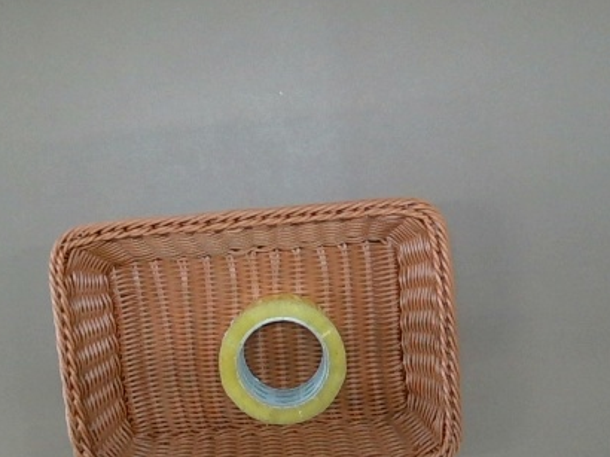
Pixel (106, 98) is how far from pixel (188, 155)? [cm] Just the number.
Answer: 9.4
Work out how far pixel (151, 422) is from the camera's viewpoint. [cm] Just the number.
Answer: 54.5
From the camera, how far is pixel (145, 426)? [cm] Just the number.
Answer: 54.5
Is pixel (488, 204) more than 130 cm from where the picture was taken?
Answer: No.
For this image, is pixel (119, 451) less than 100 cm away from the camera?
Answer: Yes.
More than 30 cm between the camera and pixel (188, 155)?
Answer: Yes.
